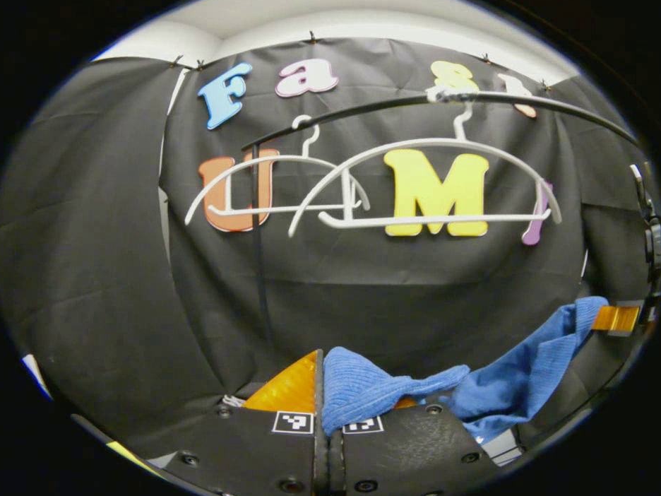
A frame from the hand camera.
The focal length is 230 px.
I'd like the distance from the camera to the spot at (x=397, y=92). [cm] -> 52.2 cm
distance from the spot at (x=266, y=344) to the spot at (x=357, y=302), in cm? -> 41.4 cm
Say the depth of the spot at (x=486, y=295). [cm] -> 63.6 cm
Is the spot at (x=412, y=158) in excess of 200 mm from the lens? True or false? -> True
